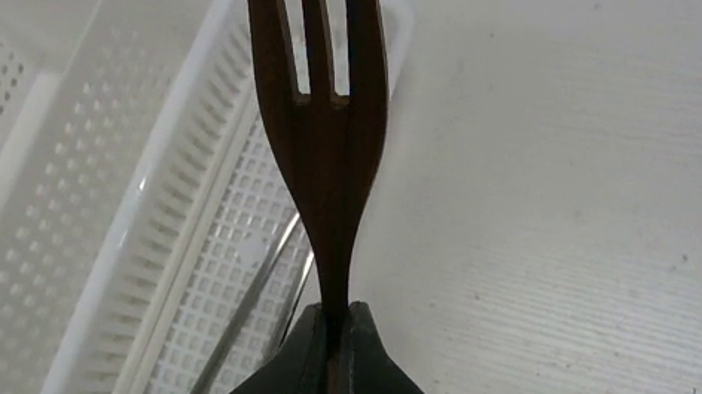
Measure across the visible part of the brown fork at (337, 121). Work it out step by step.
Real span: about 2.3 cm
Edges: (265, 128), (386, 117)
Apparent span = sqrt((386 - 265)^2 + (128 - 117)^2) = 121 px
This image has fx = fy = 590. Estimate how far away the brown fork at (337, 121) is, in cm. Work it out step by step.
Depth = focal length * real span / apparent span = 590 * 2.3 / 121 = 11.2 cm
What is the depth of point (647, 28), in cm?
29.5
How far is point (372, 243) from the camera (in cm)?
29.0
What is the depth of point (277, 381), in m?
0.093
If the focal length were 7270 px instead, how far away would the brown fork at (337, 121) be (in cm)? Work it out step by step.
Depth = focal length * real span / apparent span = 7270 * 2.3 / 121 = 138.2 cm
